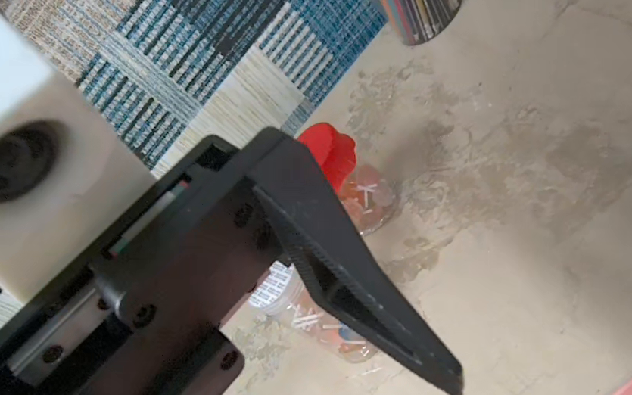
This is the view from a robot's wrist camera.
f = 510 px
Compare the point at 363,129 with the point at 555,156: which one is closer to the camera? Return JSON.
Answer:
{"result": "point at 555,156"}
Depth to the point at 364,76, please. Use millimetres. Return JSON.
Answer:
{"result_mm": 689}
Please identify which of the point at 498,213 and the point at 431,148 is nearest the camera. Return JSON.
Answer:
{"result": "point at 498,213"}
